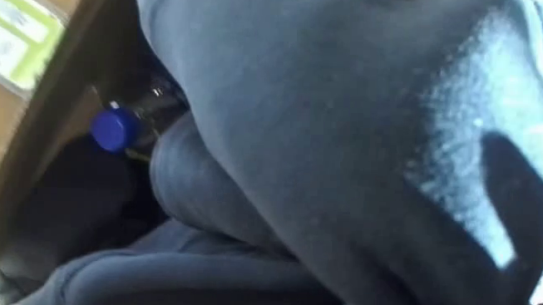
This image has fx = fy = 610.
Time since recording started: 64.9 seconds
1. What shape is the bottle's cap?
The cap is round, like a short cylinder.
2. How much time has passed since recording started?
It has been 64.9 seconds since recording started.
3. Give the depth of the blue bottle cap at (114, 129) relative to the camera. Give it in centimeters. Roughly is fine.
about 45 centimetres
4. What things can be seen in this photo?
Dark grey-blue clothing, a clear bottle with a cap, a brown edge or panel, and a green and white item in the corner.
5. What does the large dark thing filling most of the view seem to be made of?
Soft fabric
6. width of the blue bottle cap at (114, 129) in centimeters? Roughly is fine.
about 3 centimetres
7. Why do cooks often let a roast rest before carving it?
Resting helps the meat keep more of its juices when it is cut.
